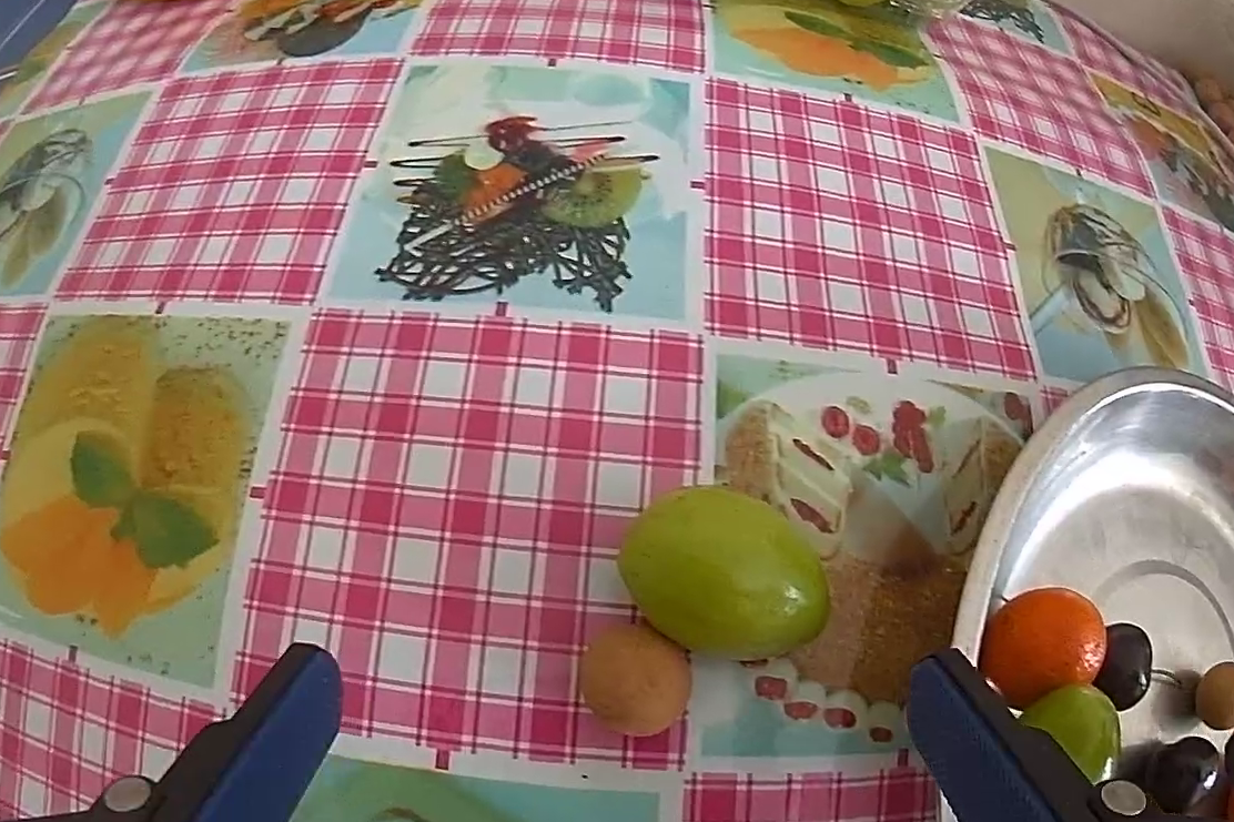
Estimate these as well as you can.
How wide does the hand have to open to take the small brown fruit at pixel (635, 677) in meters? Reply in plain English.
The small brown fruit at pixel (635, 677) has a width of 0.026 m.
Find the distance between the steel bowl at pixel (1152, 497) and the small brown fruit at pixel (635, 677). Report lengths in meters. Reply in plain English.
Measured point to point, the steel bowl at pixel (1152, 497) and the small brown fruit at pixel (635, 677) are 0.205 m apart.
Before I do anything, I need to know how wide the green fruit at pixel (715, 567) is. Report lengths in meters. Reply in plain English.
From the image, the width of the green fruit at pixel (715, 567) is estimated at 0.049 m.
Say which is nearer to the lens: the green fruit at pixel (715, 567) or the steel bowl at pixel (1152, 497). Reply in plain English.
When the green fruit at pixel (715, 567) and the steel bowl at pixel (1152, 497) are compared by distance to the camera, the closer is the green fruit.
Estimate the distance from the camera to the small brown fruit at pixel (635, 677). Report lengths in meters. Reply in plain English.
The distance from the camera to the small brown fruit at pixel (635, 677) is 0.151 m.
